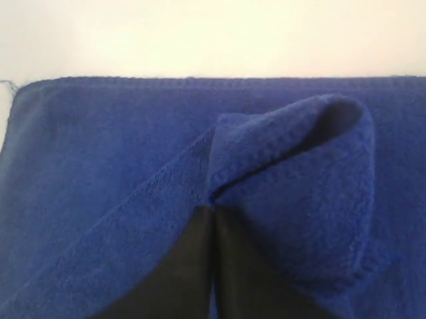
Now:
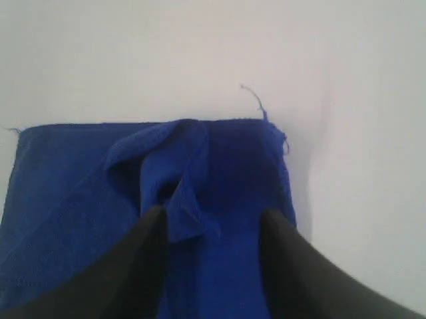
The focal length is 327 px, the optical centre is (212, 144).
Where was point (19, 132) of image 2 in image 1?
[14, 88]
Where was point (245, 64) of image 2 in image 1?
out of view
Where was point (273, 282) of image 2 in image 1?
on the gripper
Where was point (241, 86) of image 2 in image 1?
out of view
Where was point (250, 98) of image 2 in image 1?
out of view
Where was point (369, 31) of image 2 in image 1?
out of view
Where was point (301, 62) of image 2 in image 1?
out of view
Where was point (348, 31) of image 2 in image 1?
out of view
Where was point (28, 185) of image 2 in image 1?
[42, 177]
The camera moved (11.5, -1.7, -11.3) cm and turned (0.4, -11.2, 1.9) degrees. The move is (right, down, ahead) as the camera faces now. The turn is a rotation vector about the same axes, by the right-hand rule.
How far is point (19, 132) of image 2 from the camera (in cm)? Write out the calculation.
In image 1: (14, 88)
Lens distortion: small
Without the rotation = (14, 88) rotated by (-0.4, 11.2, -1.9) degrees = (92, 100)
Parallax in x = 92 - 19 = 73 px
Pixels from centre = 92 - 212 = -120 px
Depth = (focal length * move right - pixels from centre * move ahead) / parallax = (327 * 11.5 - (-120) * (-11.3)) / 73 = (3760.5 - 1356) / 73 = 2404.5 / 73 = 32.9 cm
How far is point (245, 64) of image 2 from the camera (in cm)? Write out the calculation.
In image 1: out of view, so can't triangulate
Depth: about 23.3 cm
